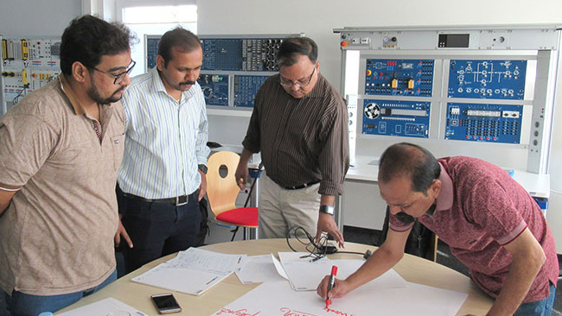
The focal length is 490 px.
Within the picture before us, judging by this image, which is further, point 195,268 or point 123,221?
point 123,221

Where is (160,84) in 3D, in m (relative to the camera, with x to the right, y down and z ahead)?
(-0.51, -0.31, 2.07)

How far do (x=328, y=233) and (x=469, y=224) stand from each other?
0.68 metres

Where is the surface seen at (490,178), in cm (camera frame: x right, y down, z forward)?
(58, 6, 135)

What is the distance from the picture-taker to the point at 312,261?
1.79 meters

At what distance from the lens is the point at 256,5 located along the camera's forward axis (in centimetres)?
469

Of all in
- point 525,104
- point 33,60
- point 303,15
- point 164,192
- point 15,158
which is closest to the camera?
point 15,158

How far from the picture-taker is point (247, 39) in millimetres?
4494

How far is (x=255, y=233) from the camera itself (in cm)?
355

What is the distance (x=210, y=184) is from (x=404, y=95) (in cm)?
174

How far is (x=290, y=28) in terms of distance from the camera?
4.59 meters

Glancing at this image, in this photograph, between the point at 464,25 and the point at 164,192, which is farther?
the point at 464,25

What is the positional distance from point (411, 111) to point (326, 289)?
2799mm

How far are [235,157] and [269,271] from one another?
205cm

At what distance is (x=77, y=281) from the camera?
4.90 feet

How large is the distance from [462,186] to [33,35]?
5407 millimetres

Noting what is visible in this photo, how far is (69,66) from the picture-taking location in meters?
1.42

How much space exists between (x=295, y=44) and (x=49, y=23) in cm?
457

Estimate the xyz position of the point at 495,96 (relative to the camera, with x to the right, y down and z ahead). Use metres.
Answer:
(1.65, -0.47, 3.77)

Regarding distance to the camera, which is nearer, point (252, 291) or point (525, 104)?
point (252, 291)

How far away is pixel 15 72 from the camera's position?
5.52 metres

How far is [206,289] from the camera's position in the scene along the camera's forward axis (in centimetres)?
154

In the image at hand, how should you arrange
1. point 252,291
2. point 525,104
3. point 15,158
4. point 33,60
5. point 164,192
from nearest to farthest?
point 15,158 → point 252,291 → point 164,192 → point 525,104 → point 33,60
